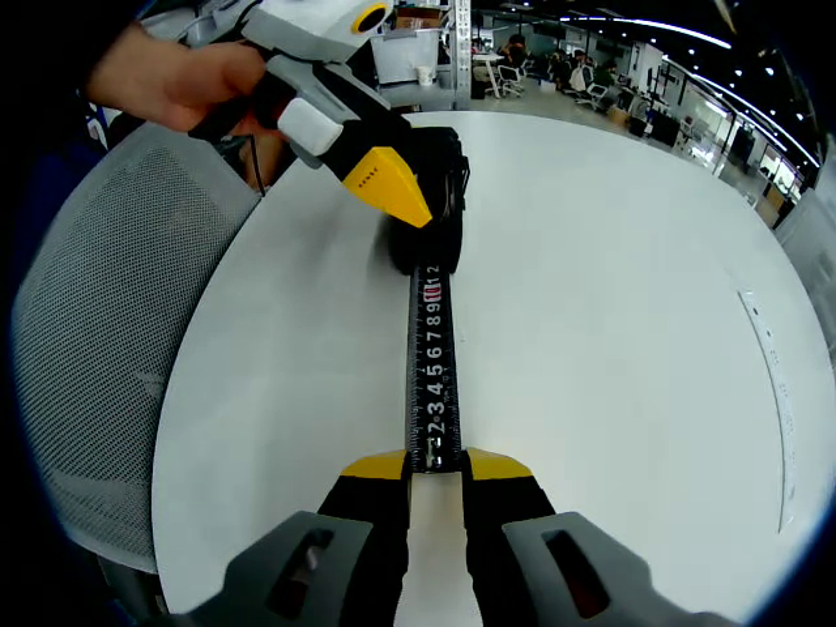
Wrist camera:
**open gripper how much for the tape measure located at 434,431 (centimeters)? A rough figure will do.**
2

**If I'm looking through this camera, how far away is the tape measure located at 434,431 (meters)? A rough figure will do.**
0.11

